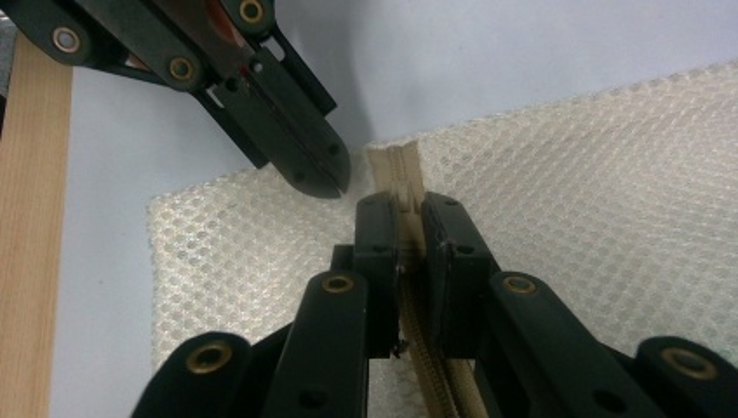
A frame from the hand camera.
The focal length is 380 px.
Roughly how far is the point at (512, 119) from the beige zipper at (394, 171) in the actual scene (inches)? Round it. Answer in JSON.
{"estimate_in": 2}

Compare the depth of the beige zipper at (394, 171) and the point at (430, 251); which is closer to the camera? Answer in JSON.
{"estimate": "point at (430, 251)"}

how far the point at (408, 305) from the point at (373, 65)
Measure in inches. Round it. Answer in JSON.
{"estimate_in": 4}

Does the point at (40, 208) lie farther from the camera than the point at (408, 305)? Answer in JSON.
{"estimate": true}

How much distance separates the camera from the point at (33, 37) (inches)? Round it. Answer in JSON.
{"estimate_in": 3}

Who's closer to the camera, the point at (406, 171) or the point at (373, 65)? Answer in JSON.
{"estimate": "point at (406, 171)"}

